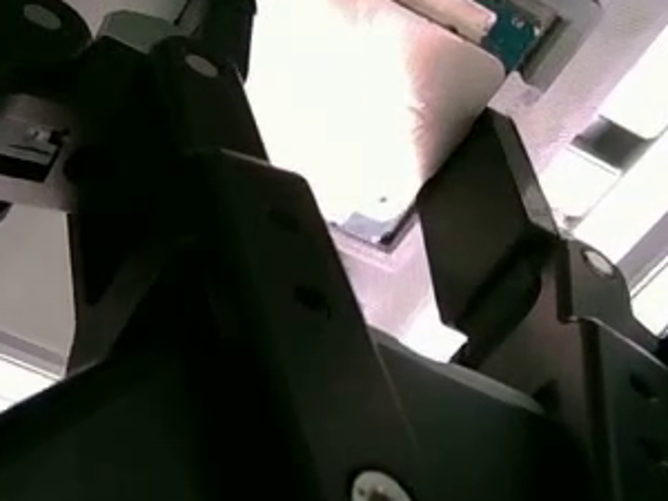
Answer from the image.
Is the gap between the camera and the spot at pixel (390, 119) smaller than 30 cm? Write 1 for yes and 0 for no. 1
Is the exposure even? No, the bright areas are blown out.
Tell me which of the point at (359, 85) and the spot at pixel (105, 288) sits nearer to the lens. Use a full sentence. Of the point at (359, 85) and the spot at pixel (105, 288), the shallower in depth is the spot at pixel (105, 288).
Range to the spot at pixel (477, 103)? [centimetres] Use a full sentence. The spot at pixel (477, 103) is at a depth of 14.9 cm.
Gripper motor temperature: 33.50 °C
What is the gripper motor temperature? 33.50 °C
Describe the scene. Dark, angular gripper parts with round metal fasteners fill much of the view. Between the jaws is a pale, overexposed panel with rounded corners, and a small teal part shows near the top. Bright white areas appear at the right and lower left.
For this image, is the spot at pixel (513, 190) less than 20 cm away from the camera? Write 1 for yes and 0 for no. 1
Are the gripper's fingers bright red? No, they're black.
